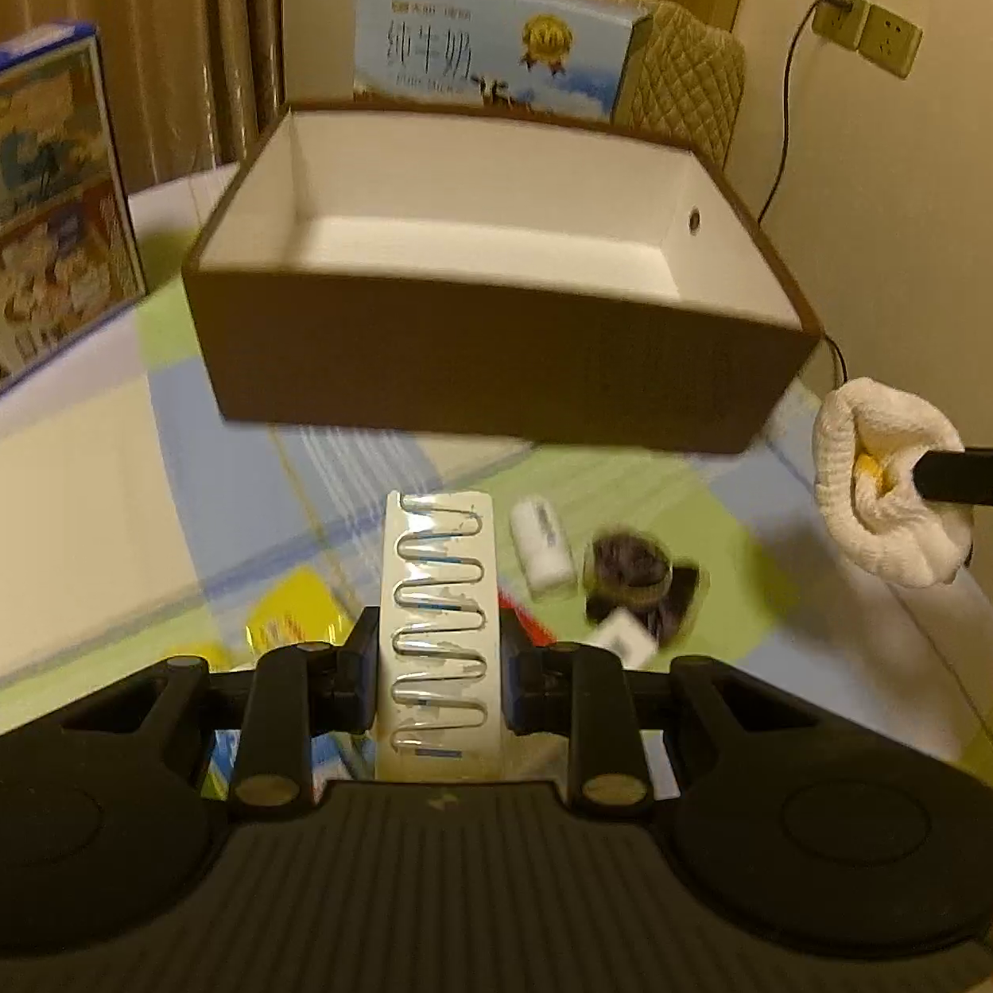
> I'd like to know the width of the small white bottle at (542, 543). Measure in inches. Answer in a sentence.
The true width of the small white bottle at (542, 543) is 1.1 inches.
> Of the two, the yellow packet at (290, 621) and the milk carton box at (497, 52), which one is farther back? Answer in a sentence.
Of the pair the yellow packet at (290, 621) and the milk carton box at (497, 52), the one farther out is the milk carton box.
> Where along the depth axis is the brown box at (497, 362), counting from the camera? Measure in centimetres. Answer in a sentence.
The brown box at (497, 362) sits 30.5 centimetres from the camera.
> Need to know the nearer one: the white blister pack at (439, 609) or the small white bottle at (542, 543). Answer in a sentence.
Of the white blister pack at (439, 609) and the small white bottle at (542, 543), the shallower in depth is the white blister pack.
